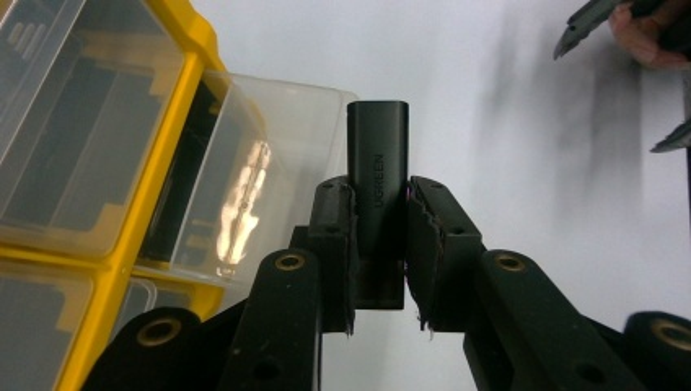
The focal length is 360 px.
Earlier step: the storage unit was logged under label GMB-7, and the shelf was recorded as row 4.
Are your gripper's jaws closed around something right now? Yes, your jaws are holding a dark rectangular object.
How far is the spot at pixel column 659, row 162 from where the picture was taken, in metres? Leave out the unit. 0.279
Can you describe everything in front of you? Your black gripper is holding a small dark object above a white surface. On the left is a yellow-framed organizer with clear plastic drawers, one of which is pulled open. At the upper right, part of a hand is visible near another dark gripper-like tool.
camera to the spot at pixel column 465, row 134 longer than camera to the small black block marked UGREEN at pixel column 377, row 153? Yes.
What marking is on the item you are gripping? The word UGREEN
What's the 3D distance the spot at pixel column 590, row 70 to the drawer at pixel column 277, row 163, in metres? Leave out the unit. 0.283
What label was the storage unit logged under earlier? The storage unit was logged under label GMB-7.
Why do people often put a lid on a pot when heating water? A lid traps heat, so the water comes to a boil faster.
